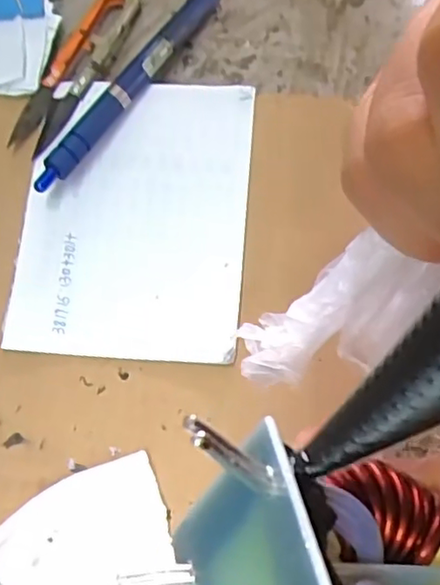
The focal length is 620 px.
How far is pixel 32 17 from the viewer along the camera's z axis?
0.992 ft

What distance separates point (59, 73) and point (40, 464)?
17.7 centimetres

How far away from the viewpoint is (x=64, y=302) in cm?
26.0

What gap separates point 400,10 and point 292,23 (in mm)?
53

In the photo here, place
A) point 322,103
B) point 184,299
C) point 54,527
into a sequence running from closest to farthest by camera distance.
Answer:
point 54,527, point 184,299, point 322,103

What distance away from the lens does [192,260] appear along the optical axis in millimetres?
263

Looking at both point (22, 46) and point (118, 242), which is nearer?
point (118, 242)

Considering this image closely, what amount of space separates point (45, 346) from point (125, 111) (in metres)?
0.110

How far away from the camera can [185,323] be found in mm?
252

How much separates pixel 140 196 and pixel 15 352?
0.085m

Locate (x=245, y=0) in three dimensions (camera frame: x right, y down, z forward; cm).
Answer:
(1.3, -14.6, 31.5)

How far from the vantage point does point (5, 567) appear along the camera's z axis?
0.224 meters

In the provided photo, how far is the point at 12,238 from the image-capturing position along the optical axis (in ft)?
0.886

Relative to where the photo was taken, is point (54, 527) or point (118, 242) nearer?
point (54, 527)

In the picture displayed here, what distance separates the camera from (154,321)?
25.5 centimetres

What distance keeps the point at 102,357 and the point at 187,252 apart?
5.6 cm

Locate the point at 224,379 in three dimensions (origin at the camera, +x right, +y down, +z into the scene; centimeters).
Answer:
(0.2, 3.5, 24.6)

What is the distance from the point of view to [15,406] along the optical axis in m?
0.248

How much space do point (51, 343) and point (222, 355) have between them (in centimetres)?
7.1

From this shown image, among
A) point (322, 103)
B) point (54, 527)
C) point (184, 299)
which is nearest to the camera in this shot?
point (54, 527)

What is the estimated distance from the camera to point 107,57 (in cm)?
30.4

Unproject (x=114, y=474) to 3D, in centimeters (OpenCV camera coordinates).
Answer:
(-4.0, 7.0, 23.5)
